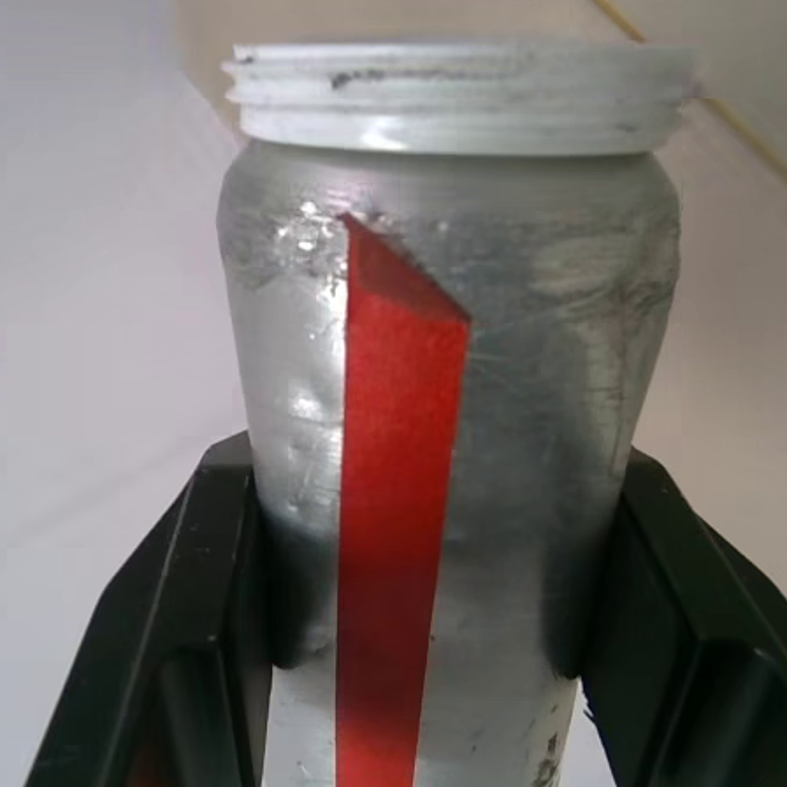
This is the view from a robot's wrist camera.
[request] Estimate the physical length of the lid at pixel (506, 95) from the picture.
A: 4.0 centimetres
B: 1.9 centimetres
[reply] A
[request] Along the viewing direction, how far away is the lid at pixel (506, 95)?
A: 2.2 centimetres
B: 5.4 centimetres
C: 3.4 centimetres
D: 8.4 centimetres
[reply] B
